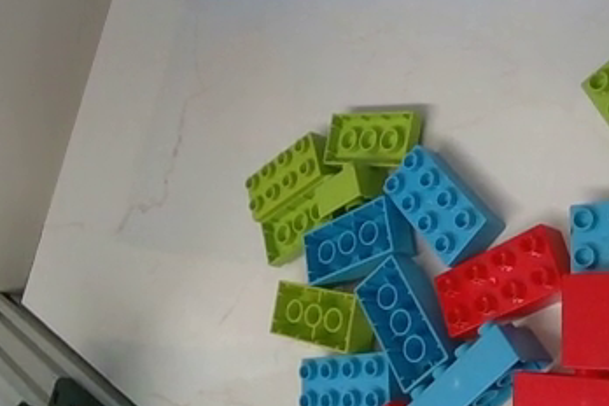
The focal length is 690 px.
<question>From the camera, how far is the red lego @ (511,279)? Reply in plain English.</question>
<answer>It's roughly 12.4 in from the lens.</answer>
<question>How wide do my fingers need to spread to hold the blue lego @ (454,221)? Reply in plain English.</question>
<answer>Approximately 1.3 in.</answer>
